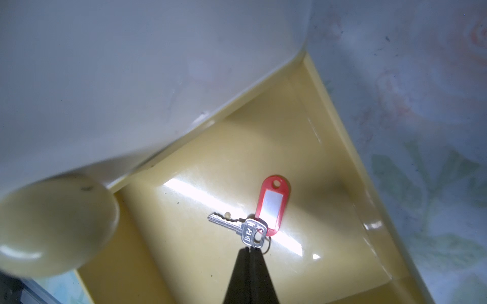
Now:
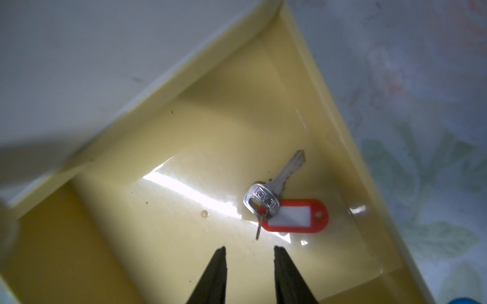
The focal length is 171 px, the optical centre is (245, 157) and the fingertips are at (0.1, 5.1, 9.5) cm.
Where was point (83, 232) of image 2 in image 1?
[125, 225]
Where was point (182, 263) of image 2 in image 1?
[206, 258]
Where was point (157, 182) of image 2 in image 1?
[188, 185]
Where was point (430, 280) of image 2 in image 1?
[437, 290]
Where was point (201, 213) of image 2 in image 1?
[224, 214]
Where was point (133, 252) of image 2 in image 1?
[163, 246]
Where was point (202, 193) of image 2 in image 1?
[226, 196]
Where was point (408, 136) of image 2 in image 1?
[415, 153]
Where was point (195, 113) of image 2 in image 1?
[229, 131]
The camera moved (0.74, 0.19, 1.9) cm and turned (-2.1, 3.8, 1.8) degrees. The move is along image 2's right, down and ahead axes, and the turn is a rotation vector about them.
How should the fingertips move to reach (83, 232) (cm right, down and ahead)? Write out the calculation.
Same point in image 1: (125, 225)
Lens distortion: small
With the camera's turn undone = (125, 225) rotated by (2.1, -3.8, -1.8) degrees = (111, 225)
Disparity in x = 111 - 83 = 28 px
Pixels from centre = 111 - 245 = -134 px
Depth = (focal length * move right - pixels from centre * move ahead) / disparity = (171 * 0.74 - (-134) * 1.9) / 28 = (126.54 - (-254.6)) / 28 = 381.14 / 28 = 13.6 cm
Right of the camera ≈ -12.9 cm
Down from the camera ≈ 5.6 cm
Offset = (right, down, depth) - fingertips = (-12.9, 5.6, 13.6) - (0.1, 5.1, 9.5) = (-13.0, 0.5, 4.1) cm
Between the fingers? no
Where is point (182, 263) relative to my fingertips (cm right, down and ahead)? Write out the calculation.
Same point in image 1: (206, 258)
Lens distortion: small
With the camera's turn undone = (206, 258) rotated by (2.1, -3.8, -1.8) degrees = (198, 253)
Disparity in x = 198 - 182 = 16 px
Pixels from centre = 198 - 245 = -47 px
Depth = (focal length * move right - pixels from centre * move ahead) / disparity = (171 * 0.74 - (-47) * 1.9) / 16 = (126.54 - (-89.3)) / 16 = 215.84 / 16 = 13.5 cm
Right of the camera ≈ -5.0 cm
Down from the camera ≈ 7.8 cm
Offset = (right, down, depth) - fingertips = (-5.0, 7.8, 13.5) - (0.1, 5.1, 9.5) = (-5.1, 2.7, 4.0) cm
Between the fingers? no
